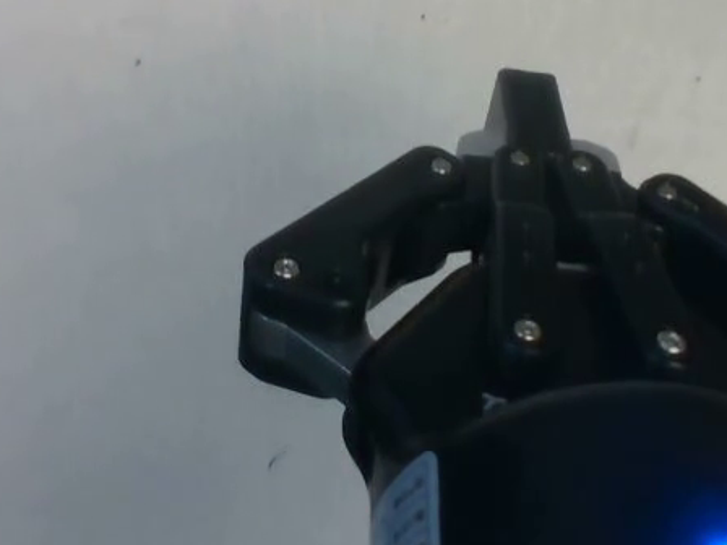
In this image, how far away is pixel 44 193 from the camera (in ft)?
1.543

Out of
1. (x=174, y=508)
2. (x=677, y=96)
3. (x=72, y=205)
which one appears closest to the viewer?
(x=677, y=96)

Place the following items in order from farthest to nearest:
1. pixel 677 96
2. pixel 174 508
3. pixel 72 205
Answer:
pixel 174 508, pixel 72 205, pixel 677 96

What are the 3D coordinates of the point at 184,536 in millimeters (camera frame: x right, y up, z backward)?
(-97, -144, -545)

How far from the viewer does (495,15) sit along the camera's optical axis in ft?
1.371

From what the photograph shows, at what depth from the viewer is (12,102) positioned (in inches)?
17.86

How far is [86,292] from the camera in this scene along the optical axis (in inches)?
19.29

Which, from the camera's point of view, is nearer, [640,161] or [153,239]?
[640,161]

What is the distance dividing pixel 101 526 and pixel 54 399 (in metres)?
0.081

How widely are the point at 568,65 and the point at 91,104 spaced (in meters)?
0.213

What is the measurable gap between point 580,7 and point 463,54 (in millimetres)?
52

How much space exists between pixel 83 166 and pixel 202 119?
62 millimetres

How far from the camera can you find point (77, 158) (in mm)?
462

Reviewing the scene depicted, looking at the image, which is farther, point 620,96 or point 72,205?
point 72,205

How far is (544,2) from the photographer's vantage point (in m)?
0.414

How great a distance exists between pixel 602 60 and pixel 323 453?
24.2 cm

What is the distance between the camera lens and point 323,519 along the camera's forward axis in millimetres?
533

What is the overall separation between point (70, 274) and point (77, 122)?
0.254 feet

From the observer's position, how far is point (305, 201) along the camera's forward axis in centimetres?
46.0

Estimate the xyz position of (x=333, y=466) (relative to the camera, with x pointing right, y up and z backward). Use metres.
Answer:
(-0.016, -0.102, -0.519)

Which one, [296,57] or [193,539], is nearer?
[296,57]

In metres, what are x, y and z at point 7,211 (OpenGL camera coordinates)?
(-0.169, 0.029, -0.476)

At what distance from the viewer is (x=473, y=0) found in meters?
0.416
